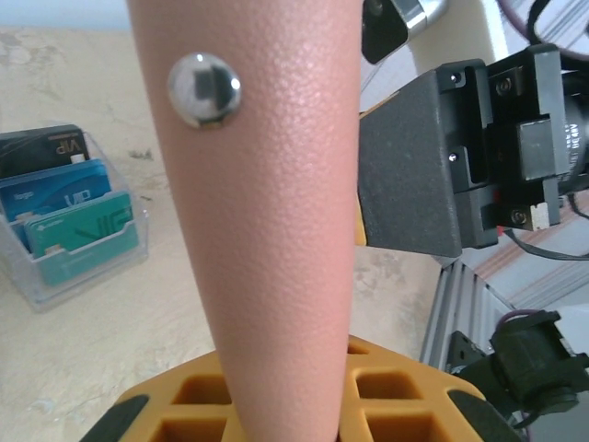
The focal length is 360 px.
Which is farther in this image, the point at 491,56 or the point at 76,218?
the point at 76,218

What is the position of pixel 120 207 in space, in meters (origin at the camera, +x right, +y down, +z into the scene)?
(-0.155, -0.010, 0.324)

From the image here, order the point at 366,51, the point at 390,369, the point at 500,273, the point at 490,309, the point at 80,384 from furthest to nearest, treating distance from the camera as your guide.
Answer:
the point at 500,273 > the point at 490,309 > the point at 80,384 > the point at 366,51 > the point at 390,369

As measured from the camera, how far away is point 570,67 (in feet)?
0.491

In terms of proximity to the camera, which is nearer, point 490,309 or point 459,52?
point 459,52

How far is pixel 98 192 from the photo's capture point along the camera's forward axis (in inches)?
12.70

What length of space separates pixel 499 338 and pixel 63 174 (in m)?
0.467

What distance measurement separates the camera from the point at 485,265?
2.279ft

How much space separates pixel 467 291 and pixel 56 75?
72.5 centimetres

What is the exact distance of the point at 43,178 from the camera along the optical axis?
0.933 ft

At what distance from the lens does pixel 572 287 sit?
64.0cm

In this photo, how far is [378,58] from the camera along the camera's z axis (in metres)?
0.176

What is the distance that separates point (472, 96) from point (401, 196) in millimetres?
42

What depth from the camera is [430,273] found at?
61.8cm

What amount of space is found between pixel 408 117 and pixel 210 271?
0.094 meters

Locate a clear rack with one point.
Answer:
(55,285)

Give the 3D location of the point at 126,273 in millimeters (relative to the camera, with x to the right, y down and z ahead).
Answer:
(-154, 51, 334)

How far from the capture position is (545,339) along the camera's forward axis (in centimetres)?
36.6
